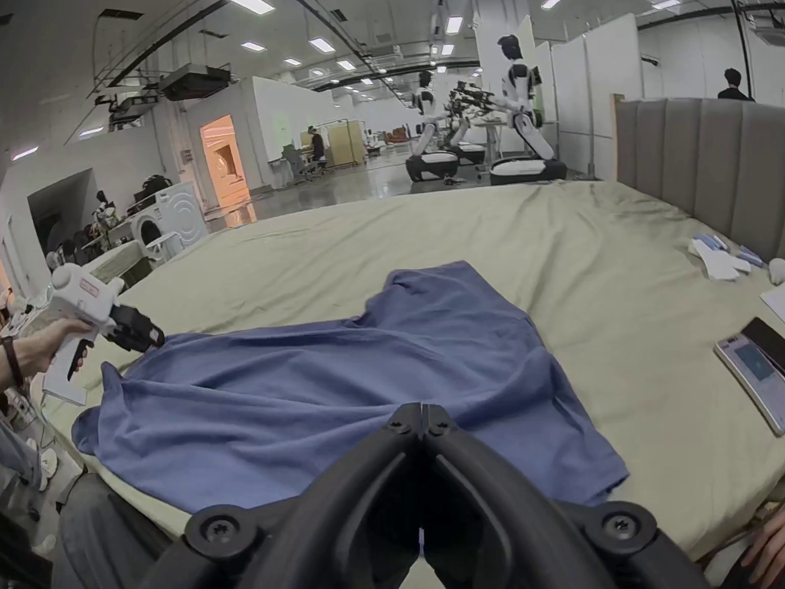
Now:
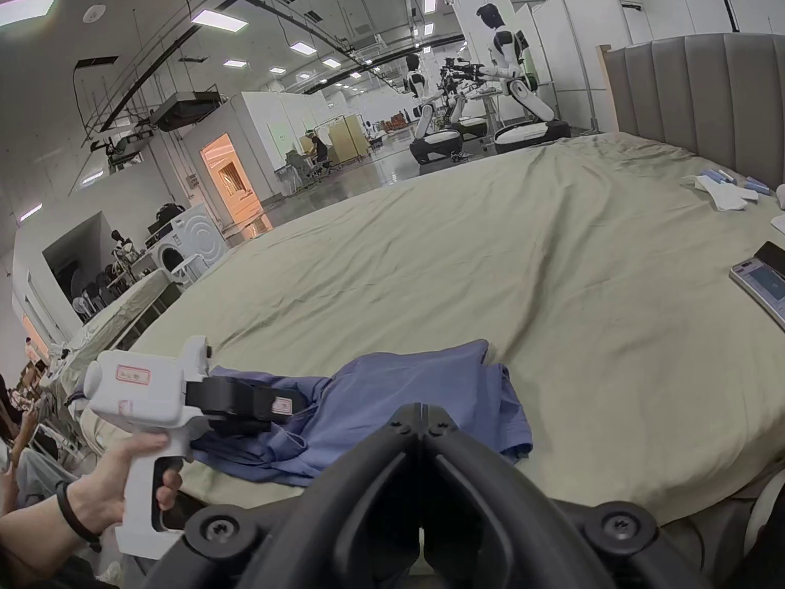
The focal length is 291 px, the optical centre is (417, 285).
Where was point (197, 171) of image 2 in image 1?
[193, 147]
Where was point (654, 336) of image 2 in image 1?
[631, 409]
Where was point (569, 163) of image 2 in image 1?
[563, 207]
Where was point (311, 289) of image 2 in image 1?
[277, 296]
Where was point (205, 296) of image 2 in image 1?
[172, 281]
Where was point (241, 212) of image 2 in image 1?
[228, 197]
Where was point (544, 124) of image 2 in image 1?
[542, 162]
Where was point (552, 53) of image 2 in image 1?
[563, 94]
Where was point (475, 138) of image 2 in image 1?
[471, 164]
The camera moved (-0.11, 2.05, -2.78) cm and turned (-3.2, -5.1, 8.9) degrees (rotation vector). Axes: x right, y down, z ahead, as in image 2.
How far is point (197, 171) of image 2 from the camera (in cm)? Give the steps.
Same point in image 1: (193, 147)
Lens distortion: too large to triangulate
Depth by eye ≈ 624.1 cm
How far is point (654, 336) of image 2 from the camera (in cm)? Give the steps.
Same point in image 1: (631, 409)
Lens distortion: too large to triangulate
Depth by eye ≈ 22.2 cm
